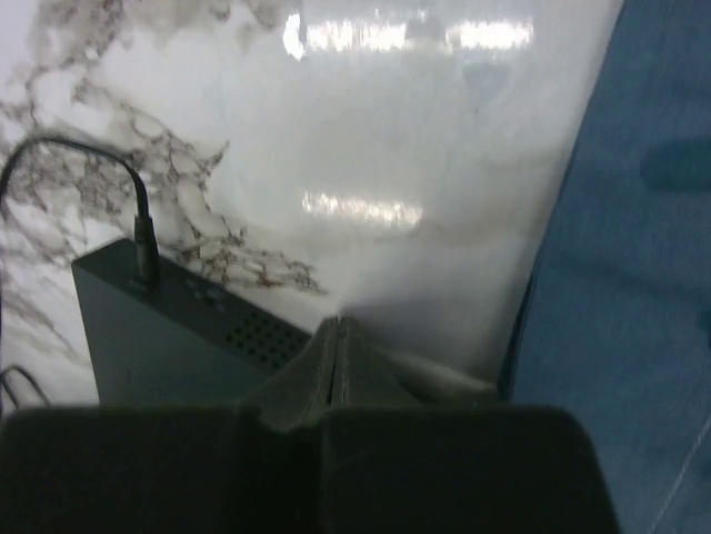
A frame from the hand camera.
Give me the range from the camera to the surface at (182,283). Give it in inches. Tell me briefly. The camera is 6.7 inches from the surface at (182,283).
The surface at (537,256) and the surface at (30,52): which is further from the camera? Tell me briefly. the surface at (30,52)
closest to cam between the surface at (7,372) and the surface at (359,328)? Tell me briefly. The surface at (359,328) is in front.
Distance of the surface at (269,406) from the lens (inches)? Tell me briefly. About 3.0 inches.
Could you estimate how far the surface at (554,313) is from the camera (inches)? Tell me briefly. About 4.3 inches from the camera.
